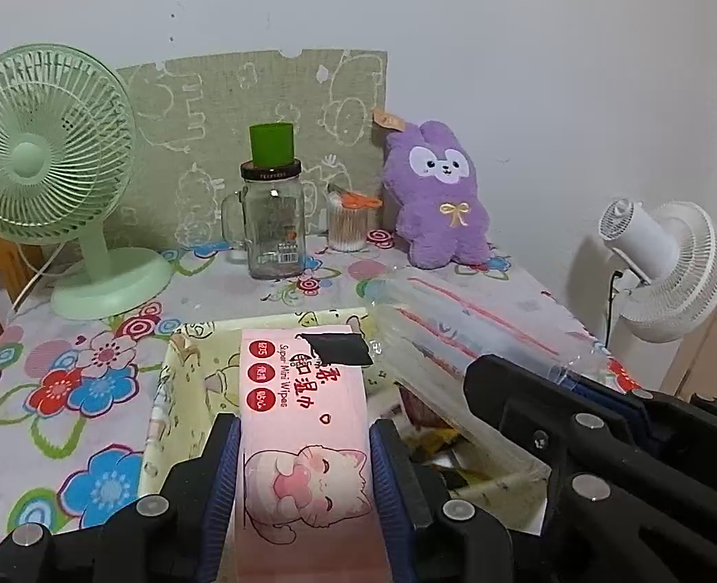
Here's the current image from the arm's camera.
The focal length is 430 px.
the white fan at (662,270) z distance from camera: 25.2 inches
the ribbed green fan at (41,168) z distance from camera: 11.8 inches
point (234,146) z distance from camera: 22.3 inches
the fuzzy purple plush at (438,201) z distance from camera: 21.6 inches
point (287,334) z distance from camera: 5.5 inches
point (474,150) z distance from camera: 26.1 inches
